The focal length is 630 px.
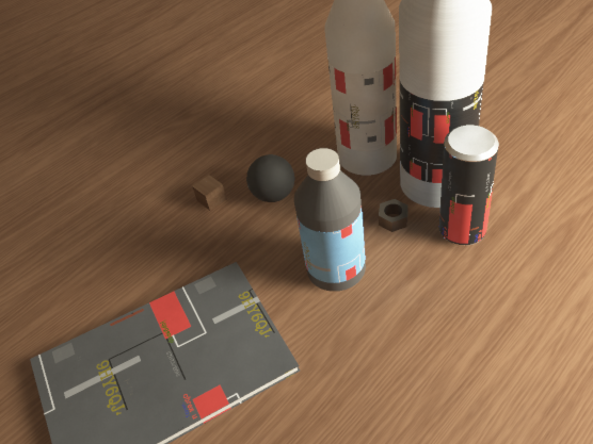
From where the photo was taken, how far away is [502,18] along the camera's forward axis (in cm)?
98.4

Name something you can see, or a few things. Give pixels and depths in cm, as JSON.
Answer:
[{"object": "block", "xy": [209, 192], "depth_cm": 75.6}, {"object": "book", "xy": [158, 373], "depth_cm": 61.8}, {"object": "bottle", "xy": [330, 224], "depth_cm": 58.9}, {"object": "nut", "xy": [393, 209], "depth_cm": 72.4}]

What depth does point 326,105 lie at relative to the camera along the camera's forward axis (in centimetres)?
88.3

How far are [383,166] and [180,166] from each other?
0.862 feet

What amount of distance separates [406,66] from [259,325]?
296 mm

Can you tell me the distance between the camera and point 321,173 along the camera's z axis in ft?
1.850

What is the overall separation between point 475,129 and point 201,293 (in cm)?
32.9

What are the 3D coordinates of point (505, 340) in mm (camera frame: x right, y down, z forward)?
(203, 115, 600)

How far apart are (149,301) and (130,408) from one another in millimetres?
126

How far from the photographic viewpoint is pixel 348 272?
0.647 m

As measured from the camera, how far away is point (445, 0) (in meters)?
0.549

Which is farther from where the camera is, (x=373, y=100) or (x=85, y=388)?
(x=373, y=100)

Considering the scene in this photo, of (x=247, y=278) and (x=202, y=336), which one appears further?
(x=247, y=278)

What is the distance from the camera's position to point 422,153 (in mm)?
674

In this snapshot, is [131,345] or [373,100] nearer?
[131,345]

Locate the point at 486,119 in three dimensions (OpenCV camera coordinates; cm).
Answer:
(25.5, -13.7, 82.2)

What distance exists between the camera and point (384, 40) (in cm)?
64.8

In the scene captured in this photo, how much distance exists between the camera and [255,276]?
0.694m
